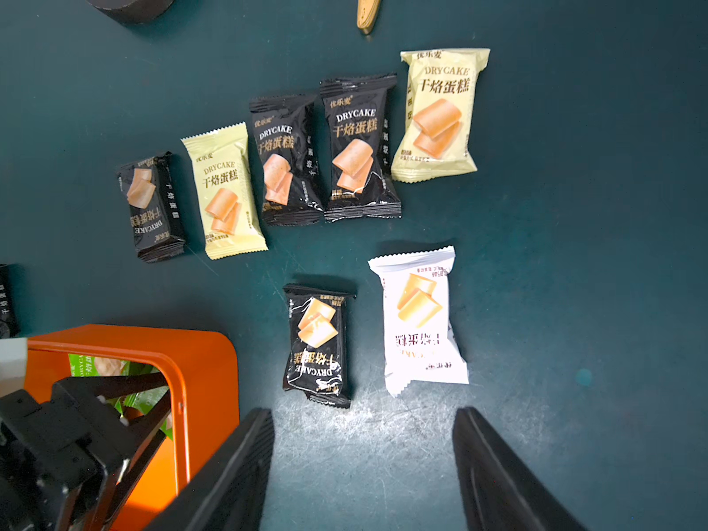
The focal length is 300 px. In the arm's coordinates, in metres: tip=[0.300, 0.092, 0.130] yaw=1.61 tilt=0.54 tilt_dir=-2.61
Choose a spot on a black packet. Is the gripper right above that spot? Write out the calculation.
Black packet: pixel (354, 96)
Going straight down, the gripper lands at: (393, 345)
Offset right in the picture ~ -0.028 m
Offset up in the picture ~ 0.156 m
Picture right, in the arm's axes = (cos(yaw), sin(yaw)) = (cos(1.61), sin(1.61)) = (-0.039, 0.999)
Picture up, in the arm's axes = (-sin(yaw), cos(yaw)) = (-0.999, -0.039)
Move = offset right * picture right + offset up * picture up = -0.028 * (-0.039, 0.999) + 0.156 * (-0.999, -0.039) = (-0.155, -0.034) m
New position = tip + move = (0.300, 0.092) + (-0.155, -0.034) = (0.145, 0.058) m
Distance to move = sqrt((-0.155)**2 + (-0.034)**2) = 0.159 m
Lined up (within 0.02 m)? 0.159 >= 0.02, so no
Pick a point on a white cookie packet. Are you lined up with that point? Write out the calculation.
White cookie packet: pixel (422, 351)
Going straight down, the gripper lands at: (393, 345)
Offset right in the picture ~ 0.018 m
Offset up in the picture ~ -0.002 m
Picture right, in the arm's axes = (cos(yaw), sin(yaw)) = (cos(1.61), sin(1.61)) = (-0.039, 0.999)
Picture up, in the arm's axes = (-sin(yaw), cos(yaw)) = (-0.999, -0.039)
Move = offset right * picture right + offset up * picture up = 0.018 * (-0.039, 0.999) + (-0.002) * (-0.999, -0.039) = (0.001, 0.018) m
New position = tip + move = (0.300, 0.092) + (0.001, 0.018) = (0.301, 0.110) m
Distance to move = sqrt(0.001**2 + 0.018**2) = 0.018 m
Lined up (within 0.02 m)? 0.018 < 0.02, so yes
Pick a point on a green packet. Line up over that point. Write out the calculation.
Green packet: pixel (86, 366)
Going straight down, the gripper lands at: (393, 345)
Offset right in the picture ~ -0.279 m
Offset up in the picture ~ -0.038 m
Picture right, in the arm's axes = (cos(yaw), sin(yaw)) = (cos(1.61), sin(1.61)) = (-0.039, 0.999)
Picture up, in the arm's axes = (-sin(yaw), cos(yaw)) = (-0.999, -0.039)
Move = offset right * picture right + offset up * picture up = -0.279 * (-0.039, 0.999) + (-0.038) * (-0.999, -0.039) = (0.049, -0.277) m
New position = tip + move = (0.300, 0.092) + (0.049, -0.277) = (0.349, -0.185) m
Distance to move = sqrt(0.049**2 + (-0.277)**2) = 0.281 m
Lined up before the move (within 0.02 m)? 0.281 >= 0.02, so no
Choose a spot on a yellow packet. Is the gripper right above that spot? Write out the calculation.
Yellow packet: pixel (431, 155)
Going straight down, the gripper lands at: (393, 345)
Offset right in the picture ~ 0.023 m
Offset up in the picture ~ 0.116 m
Picture right, in the arm's axes = (cos(yaw), sin(yaw)) = (cos(1.61), sin(1.61)) = (-0.039, 0.999)
Picture up, in the arm's axes = (-sin(yaw), cos(yaw)) = (-0.999, -0.039)
Move = offset right * picture right + offset up * picture up = 0.023 * (-0.039, 0.999) + 0.116 * (-0.999, -0.039) = (-0.117, 0.018) m
New position = tip + move = (0.300, 0.092) + (-0.117, 0.018) = (0.183, 0.110) m
Distance to move = sqrt((-0.117)**2 + 0.018**2) = 0.118 m
Lined up (within 0.02 m)? 0.118 >= 0.02, so no
